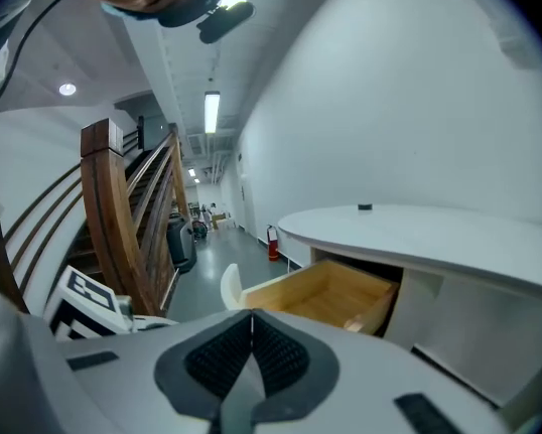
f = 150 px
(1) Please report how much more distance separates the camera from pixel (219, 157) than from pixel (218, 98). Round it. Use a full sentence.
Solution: Subtracting the depth of pixel (218, 98) from that of pixel (219, 157) gives 221 centimetres.
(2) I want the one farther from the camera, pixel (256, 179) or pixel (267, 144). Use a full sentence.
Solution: Depth comparison of pixel (256, 179) and pixel (267, 144): the farther is pixel (256, 179).
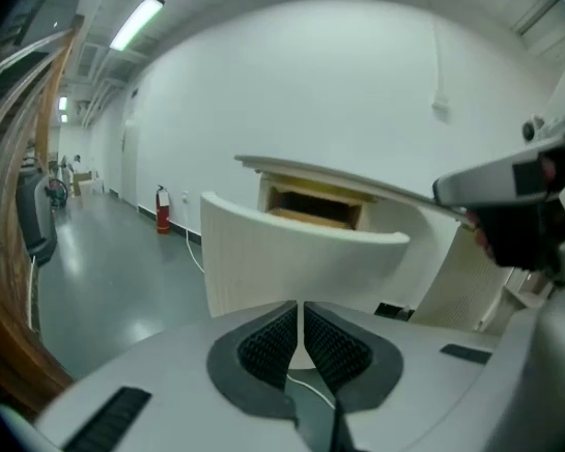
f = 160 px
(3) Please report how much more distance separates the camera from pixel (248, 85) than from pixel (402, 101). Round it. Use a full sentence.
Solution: Subtracting the depth of pixel (402, 101) from that of pixel (248, 85) gives 31 centimetres.
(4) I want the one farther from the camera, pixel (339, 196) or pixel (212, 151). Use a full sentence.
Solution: Depth comparison of pixel (339, 196) and pixel (212, 151): the farther is pixel (212, 151).
